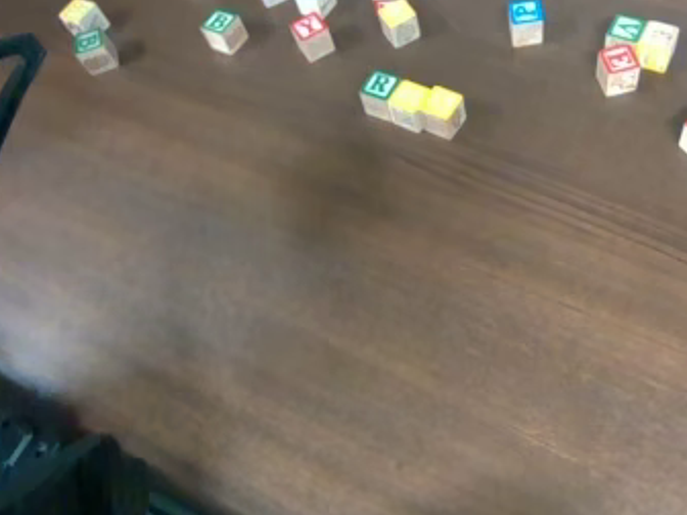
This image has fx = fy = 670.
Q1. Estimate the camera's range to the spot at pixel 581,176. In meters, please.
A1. 0.550 m

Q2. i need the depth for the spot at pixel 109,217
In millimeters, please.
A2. 655 mm

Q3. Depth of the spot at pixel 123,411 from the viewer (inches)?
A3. 22.1 in

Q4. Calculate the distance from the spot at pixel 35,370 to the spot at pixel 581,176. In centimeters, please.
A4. 48.7 cm

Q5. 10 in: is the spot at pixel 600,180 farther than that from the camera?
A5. Yes

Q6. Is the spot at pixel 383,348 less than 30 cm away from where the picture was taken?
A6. No

